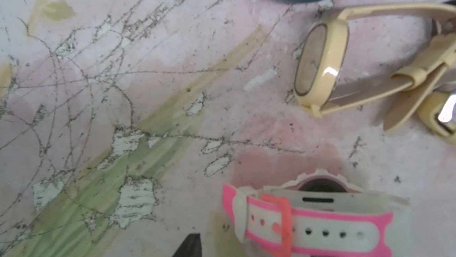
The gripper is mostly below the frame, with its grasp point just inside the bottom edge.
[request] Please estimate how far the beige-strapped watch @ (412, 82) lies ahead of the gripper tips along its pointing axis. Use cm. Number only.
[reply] 3
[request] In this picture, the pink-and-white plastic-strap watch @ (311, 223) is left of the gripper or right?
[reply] right
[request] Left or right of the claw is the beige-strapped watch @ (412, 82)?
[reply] right
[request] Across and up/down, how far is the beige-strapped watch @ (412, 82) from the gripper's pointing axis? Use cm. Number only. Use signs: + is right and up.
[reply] [6, 6]
